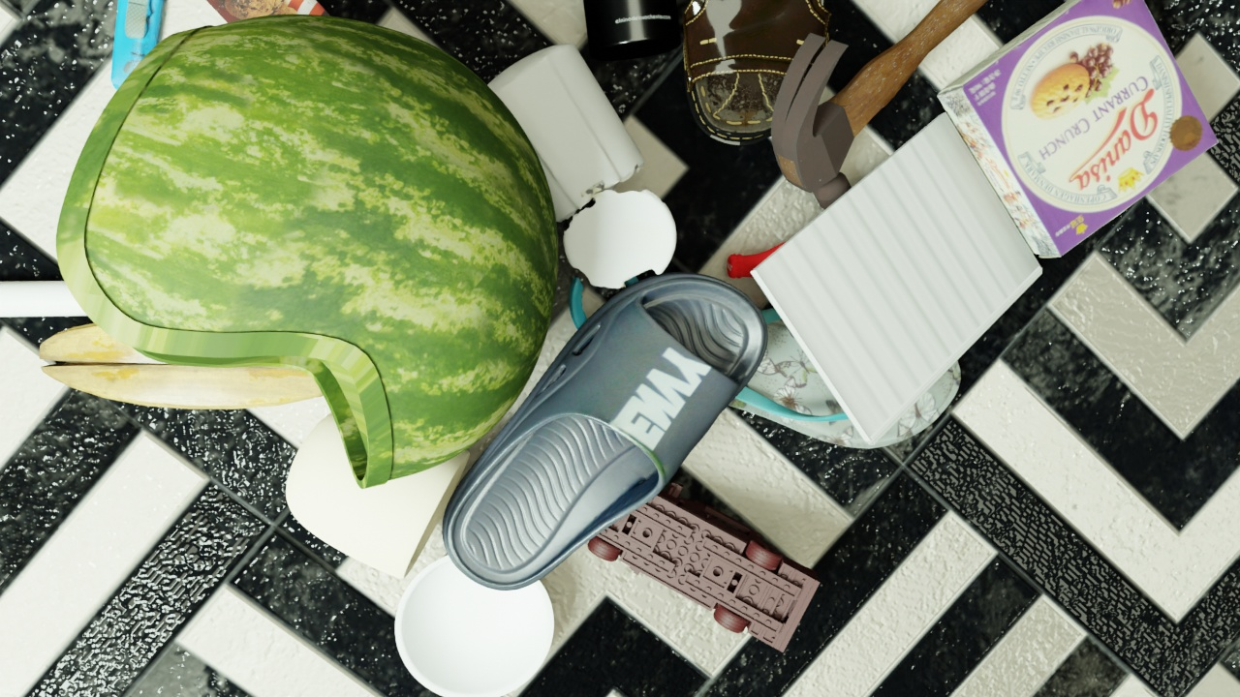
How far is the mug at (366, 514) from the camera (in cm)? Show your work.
Opposite edges: (299, 446), (441, 518)
Real span across the view ≈ 10.6 cm
Span in the image = √((441 − 299)² + (518 − 446)²) = 159 px
Focal length ≈ 890 px
Depth = focal length × real span / span in the image = 890 × 10.6 / 159 = 59.3 cm
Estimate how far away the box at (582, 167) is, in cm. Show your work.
Opposite edges: (536, 51), (638, 276)
Real span across the view ≈ 16.3 cm
Span in the image = √((638 − 536)² + (276 − 51)²) = 247 px
Depth = focal length × real span / span in the image = 890 × 16.3 / 247 = 58.7 cm
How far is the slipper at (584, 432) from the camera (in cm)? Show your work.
Opposite edges: (721, 283), (478, 583)
Real span across the view ≈ 24.9 cm
Span in the image = √((721 − 478)² + (583 − 283)²) = 386 px
Depth = focal length × real span / span in the image = 890 × 24.9 / 386 = 57.4 cm
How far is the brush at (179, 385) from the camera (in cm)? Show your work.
Opposite edges: (43, 341), (313, 398)
Real span across the view ≈ 18.5 cm
Span in the image = √((313 − 43)² + (398 − 341)²) = 276 px
Depth = focal length × real span / span in the image = 890 × 18.5 / 276 = 59.7 cm
